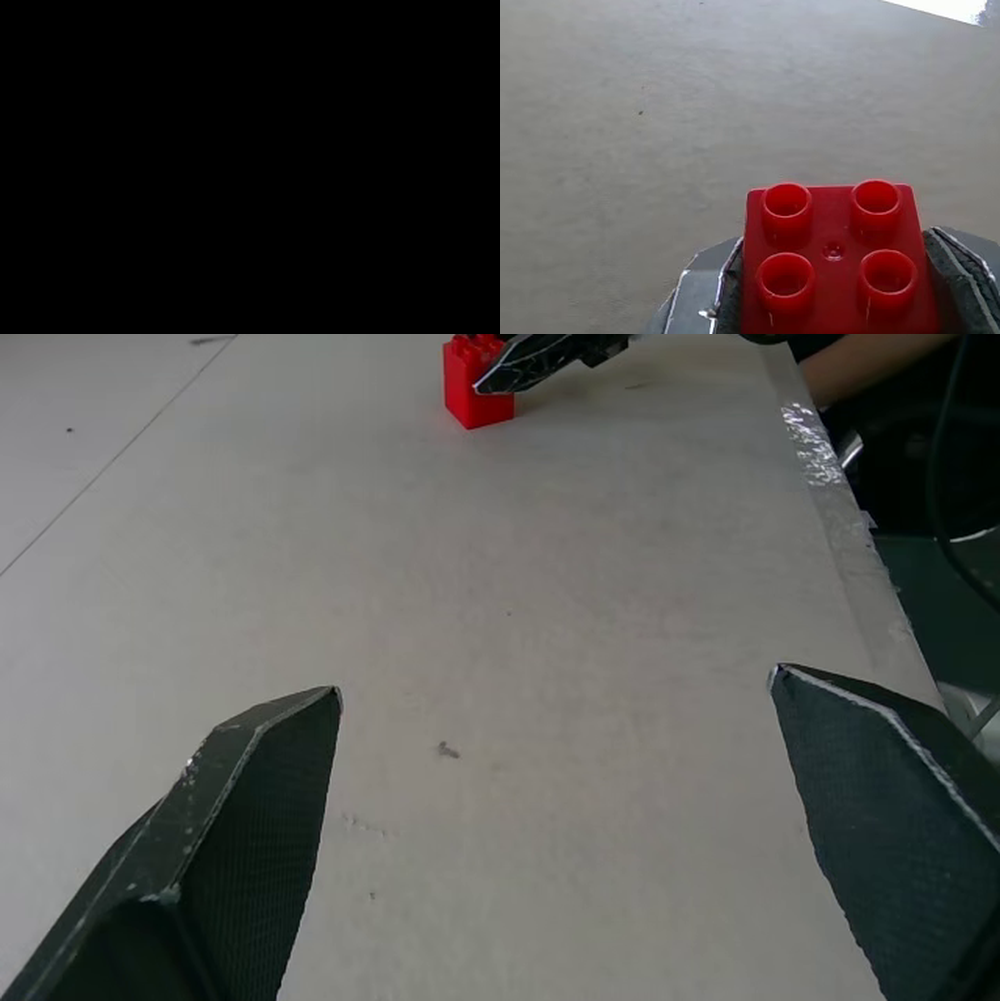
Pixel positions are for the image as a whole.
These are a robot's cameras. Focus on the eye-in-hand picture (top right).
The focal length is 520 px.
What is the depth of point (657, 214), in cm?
14.3
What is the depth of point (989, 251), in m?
0.08
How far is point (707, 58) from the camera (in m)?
0.20
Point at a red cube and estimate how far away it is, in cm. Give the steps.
Pixel: (834, 299)
Opposite edges: (741, 305), (934, 300)
Apparent size = √((934 − 741)² + (305 − 300)²) = 193 px
True size ≈ 2.9 cm
Depth = focal length × true size / apparent size = 520 × 2.9 / 193 = 7.8 cm
